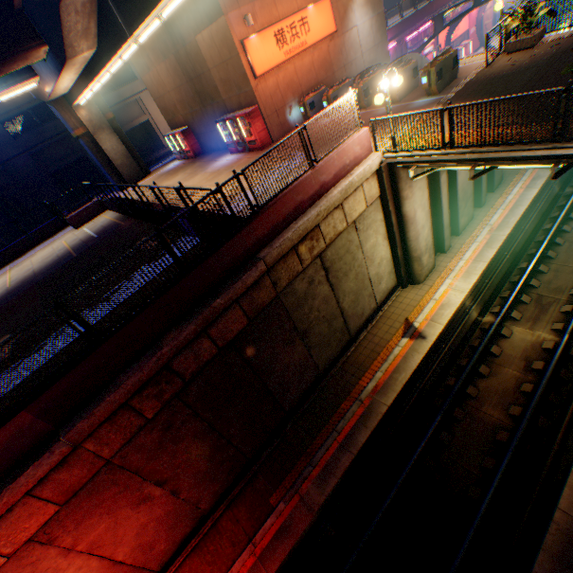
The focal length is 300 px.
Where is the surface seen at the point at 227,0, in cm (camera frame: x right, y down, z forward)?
(-267, -1292, 1394)

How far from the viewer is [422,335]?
12020mm

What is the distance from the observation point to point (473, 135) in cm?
843

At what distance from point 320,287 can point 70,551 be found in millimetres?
9693

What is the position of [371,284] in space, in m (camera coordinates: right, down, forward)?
(3.56, -0.06, 12.78)

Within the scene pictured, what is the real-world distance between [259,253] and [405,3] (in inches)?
2090

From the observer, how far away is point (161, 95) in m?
22.2

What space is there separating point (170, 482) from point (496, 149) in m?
12.9

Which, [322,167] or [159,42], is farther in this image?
[159,42]

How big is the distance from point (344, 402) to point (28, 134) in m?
36.6

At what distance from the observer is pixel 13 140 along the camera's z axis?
90.9 feet

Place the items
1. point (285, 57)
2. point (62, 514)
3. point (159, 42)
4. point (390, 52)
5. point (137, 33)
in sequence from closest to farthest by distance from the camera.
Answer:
point (62, 514) → point (137, 33) → point (285, 57) → point (159, 42) → point (390, 52)

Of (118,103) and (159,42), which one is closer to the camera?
(159,42)

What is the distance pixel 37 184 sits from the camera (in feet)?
96.8

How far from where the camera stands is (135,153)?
25.0m

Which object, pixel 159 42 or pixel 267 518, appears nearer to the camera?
pixel 267 518

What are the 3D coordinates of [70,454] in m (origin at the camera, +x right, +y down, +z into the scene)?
(-4.72, 3.67, 6.45)

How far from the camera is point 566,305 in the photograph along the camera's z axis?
12.0m

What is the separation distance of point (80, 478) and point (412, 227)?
13.0m

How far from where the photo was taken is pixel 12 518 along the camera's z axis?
6013 mm

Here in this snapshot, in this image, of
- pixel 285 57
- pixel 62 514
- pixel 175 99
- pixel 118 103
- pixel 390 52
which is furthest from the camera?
pixel 118 103

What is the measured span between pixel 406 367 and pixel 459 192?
28.2ft

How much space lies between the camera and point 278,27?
15.7 m
